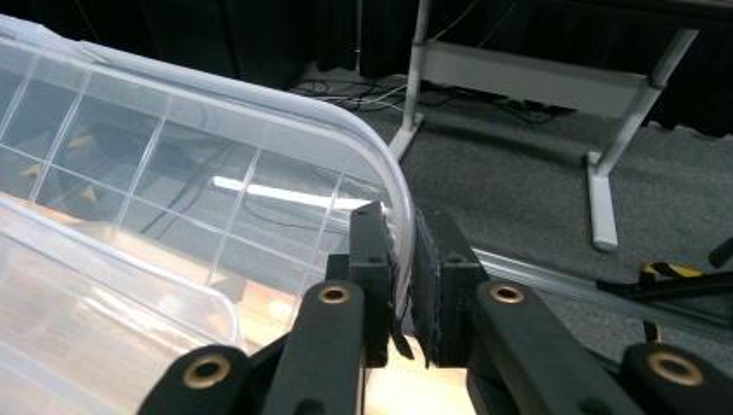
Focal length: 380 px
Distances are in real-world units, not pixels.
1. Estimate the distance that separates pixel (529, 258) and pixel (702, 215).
0.70 m
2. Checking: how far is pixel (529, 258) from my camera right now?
1.18 m
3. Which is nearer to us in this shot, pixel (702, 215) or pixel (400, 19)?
pixel (702, 215)
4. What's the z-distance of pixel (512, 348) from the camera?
0.06 m
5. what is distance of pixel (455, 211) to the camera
1.30 m
